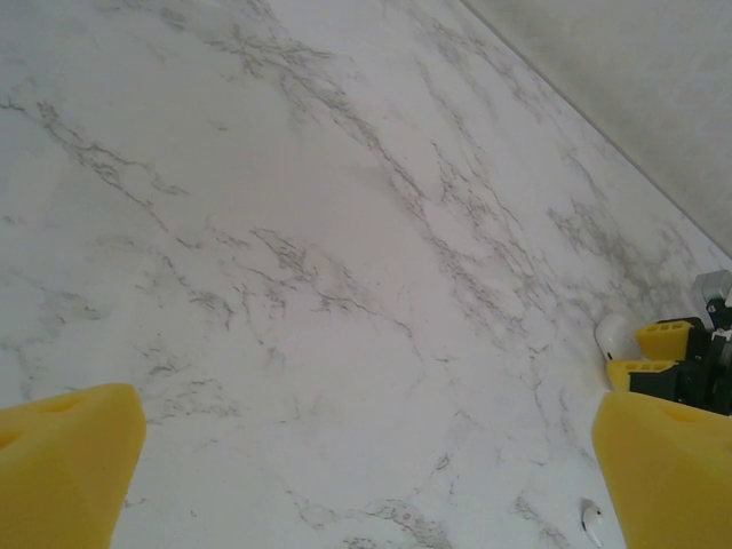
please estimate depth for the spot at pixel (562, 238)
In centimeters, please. Around 45.6 centimeters.
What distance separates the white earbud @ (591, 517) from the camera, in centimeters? Its depth is about 38.3 centimeters.
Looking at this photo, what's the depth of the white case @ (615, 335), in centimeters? Close to 45.3 centimeters.
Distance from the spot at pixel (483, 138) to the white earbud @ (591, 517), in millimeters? About 351 millimeters.
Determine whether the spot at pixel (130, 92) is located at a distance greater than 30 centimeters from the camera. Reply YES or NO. NO.
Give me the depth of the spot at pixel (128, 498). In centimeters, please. Depth: 20.6 centimeters.
